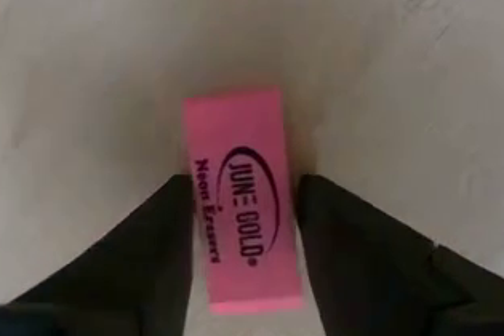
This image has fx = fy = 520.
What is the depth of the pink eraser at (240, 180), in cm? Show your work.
Real size ≈ 4.2 cm
Opposite edges: (230, 92), (255, 310)
Size in pixels = √((255 - 230)² + (310 - 92)²) = 219 px
Depth = focal length · real size / size in pixels = 520 · 4.2 / 219 = 10.0 cm
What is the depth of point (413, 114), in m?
0.10
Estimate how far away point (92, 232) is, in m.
0.10
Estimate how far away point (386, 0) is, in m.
0.09
